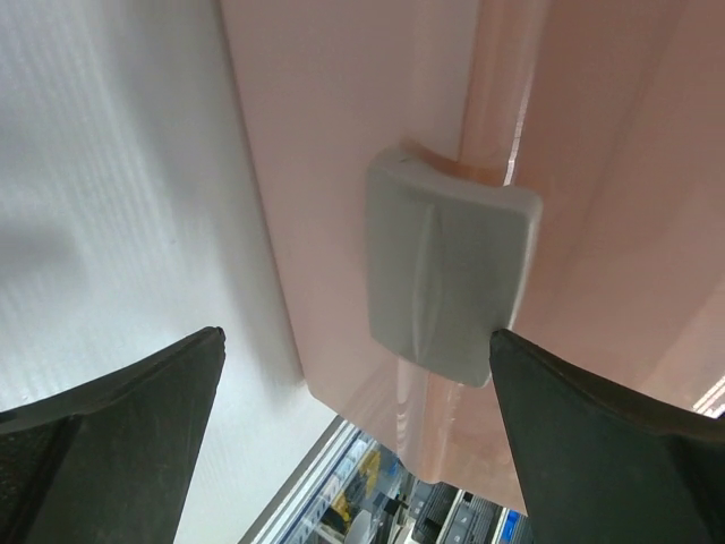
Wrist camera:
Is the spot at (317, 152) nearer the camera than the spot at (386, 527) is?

Yep

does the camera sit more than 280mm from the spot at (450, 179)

Nope

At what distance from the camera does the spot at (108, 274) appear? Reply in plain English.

162mm.

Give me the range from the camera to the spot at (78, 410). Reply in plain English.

It's roughly 78mm from the lens.

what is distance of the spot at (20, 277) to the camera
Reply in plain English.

The depth is 136mm.

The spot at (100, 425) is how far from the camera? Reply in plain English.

I'd estimate 79mm.

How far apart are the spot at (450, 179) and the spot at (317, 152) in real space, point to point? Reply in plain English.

67mm

